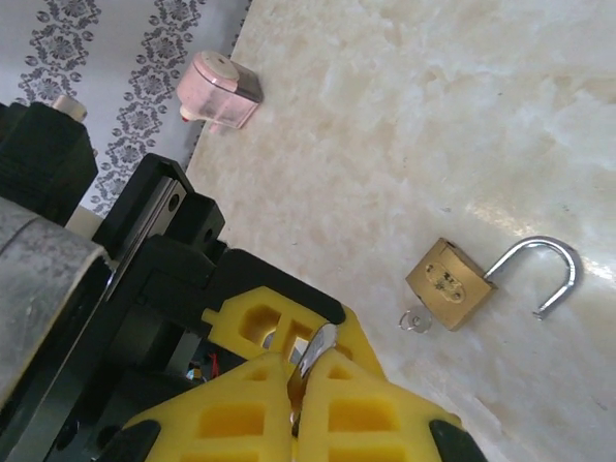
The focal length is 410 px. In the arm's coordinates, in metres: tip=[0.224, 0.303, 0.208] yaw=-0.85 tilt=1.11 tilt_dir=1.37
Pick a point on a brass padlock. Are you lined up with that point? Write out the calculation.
Brass padlock: pixel (451, 284)
Where the gripper would land if lowered vertically: (578, 369)
Error right in the image ≈ -0.053 m
Error up in the image ≈ 0.052 m
Image right, in the arm's axes = (cos(yaw), sin(yaw)) = (cos(-0.85), sin(-0.85)) = (0.660, -0.751)
Image up, in the arm's axes = (-sin(yaw), cos(yaw)) = (0.751, 0.660)
Move = error right * image right + error up * image up = -0.053 * (0.660, -0.751) + 0.052 * (0.751, 0.660) = (0.004, 0.074) m
Goal = tip + move = (0.224, 0.303) + (0.004, 0.074) = (0.228, 0.377) m
Distance to move = sqrt(0.004^2 + 0.074^2) = 0.074 m
Lined up (within 0.02 m)? 0.074 >= 0.02, so no
